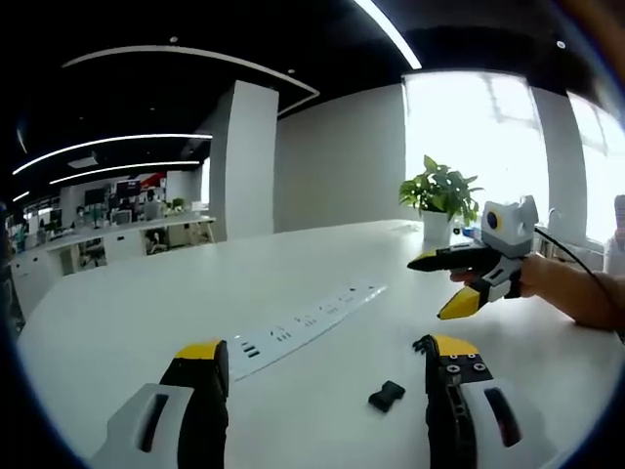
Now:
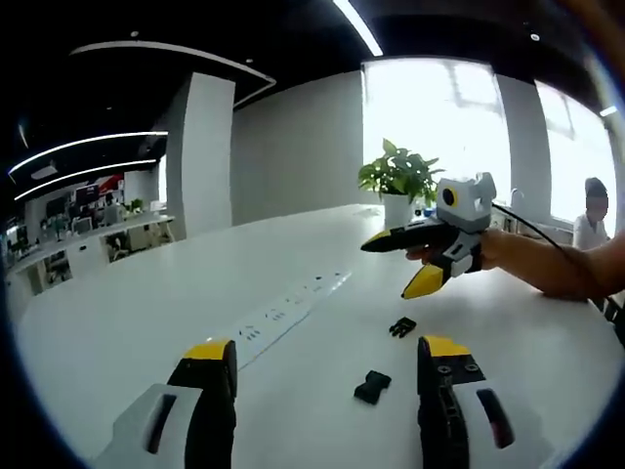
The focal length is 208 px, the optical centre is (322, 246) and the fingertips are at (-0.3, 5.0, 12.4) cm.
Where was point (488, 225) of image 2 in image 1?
[529, 250]
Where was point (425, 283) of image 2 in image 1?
[462, 306]
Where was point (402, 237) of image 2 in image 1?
[447, 258]
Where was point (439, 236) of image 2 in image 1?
[482, 260]
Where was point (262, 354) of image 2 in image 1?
[286, 356]
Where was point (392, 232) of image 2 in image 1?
[437, 252]
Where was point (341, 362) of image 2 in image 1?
[361, 370]
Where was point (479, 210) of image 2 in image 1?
[521, 235]
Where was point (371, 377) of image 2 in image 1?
[387, 386]
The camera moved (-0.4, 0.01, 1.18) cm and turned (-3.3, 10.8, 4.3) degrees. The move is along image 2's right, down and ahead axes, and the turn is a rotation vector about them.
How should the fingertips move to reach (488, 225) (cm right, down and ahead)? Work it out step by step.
Match in image 1: (529, 250)
Lens distortion: too large to triangulate
Depth ≈ 21.4 cm
Right of the camera ≈ 22.7 cm
Down from the camera ≈ -2.9 cm
Offset = (right, down, depth) - fingertips = (22.7, -2.9, 21.4) - (-0.3, 5.0, 12.4) = (23.0, -7.9, 9.0) cm
Between the fingers? no
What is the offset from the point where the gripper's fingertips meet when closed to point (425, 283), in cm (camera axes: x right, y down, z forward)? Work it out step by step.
Match in image 1: (462, 306)
Lens distortion: too large to triangulate
Depth ≈ 18.7 cm
Right of the camera ≈ 10.3 cm
Down from the camera ≈ 3.7 cm
Offset = (right, down, depth) - fingertips = (10.3, 3.7, 18.7) - (-0.3, 5.0, 12.4) = (10.6, -1.3, 6.3) cm
Between the fingers? no
